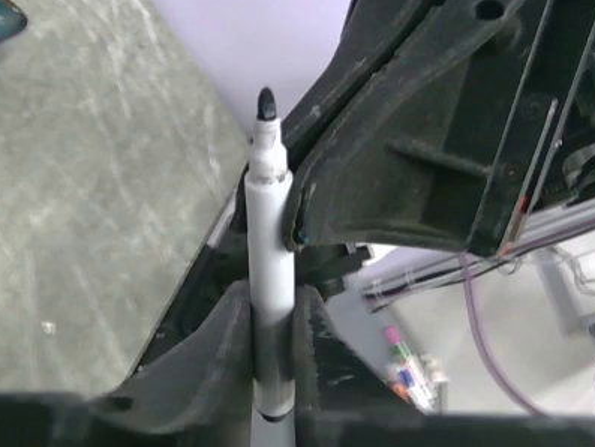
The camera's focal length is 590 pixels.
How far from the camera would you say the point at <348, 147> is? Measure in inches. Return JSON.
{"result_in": 4.8}
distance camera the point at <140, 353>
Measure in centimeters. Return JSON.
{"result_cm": 46.5}
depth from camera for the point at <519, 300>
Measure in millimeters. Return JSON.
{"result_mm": 1004}
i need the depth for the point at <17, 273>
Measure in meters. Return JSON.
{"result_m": 0.397}
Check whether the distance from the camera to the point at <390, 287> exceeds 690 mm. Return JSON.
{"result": true}
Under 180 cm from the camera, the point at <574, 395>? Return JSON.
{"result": true}
